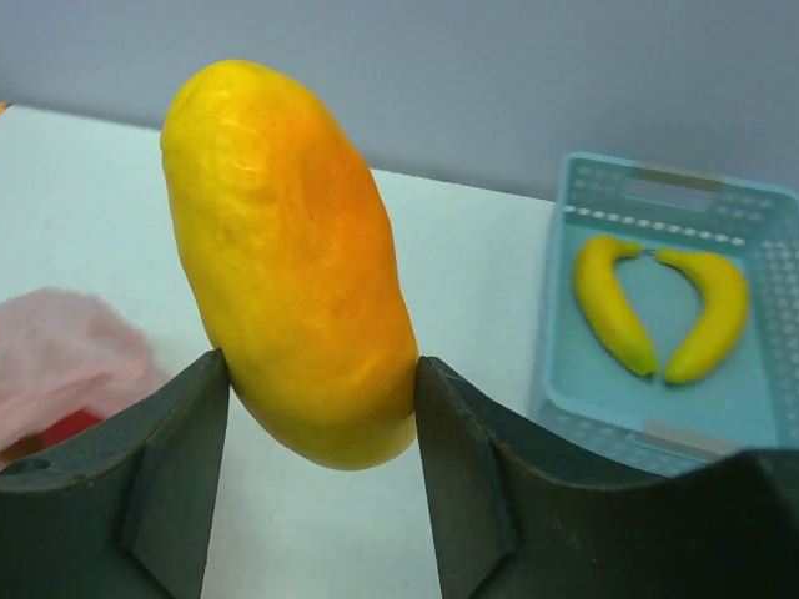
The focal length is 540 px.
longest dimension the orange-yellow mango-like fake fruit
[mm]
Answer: 110 millimetres.
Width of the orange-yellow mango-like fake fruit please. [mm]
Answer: 51 millimetres.
